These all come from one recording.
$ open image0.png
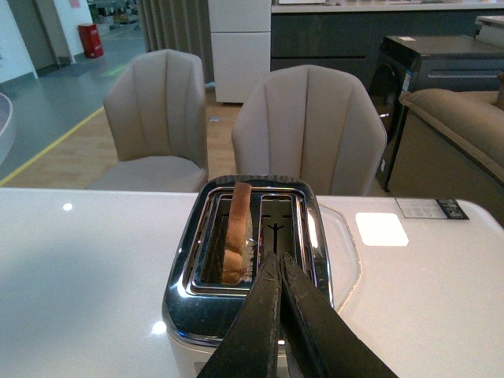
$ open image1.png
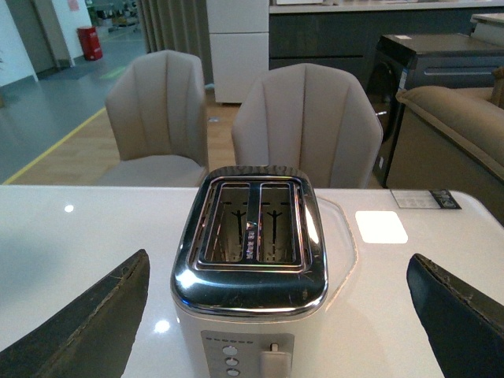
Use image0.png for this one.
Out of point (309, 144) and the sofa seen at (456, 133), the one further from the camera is the sofa seen at (456, 133).
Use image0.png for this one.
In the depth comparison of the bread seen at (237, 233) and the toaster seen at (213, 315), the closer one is the toaster.
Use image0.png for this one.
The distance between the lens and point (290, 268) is 8.8 cm.
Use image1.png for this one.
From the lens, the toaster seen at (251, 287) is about 28.0 cm away.
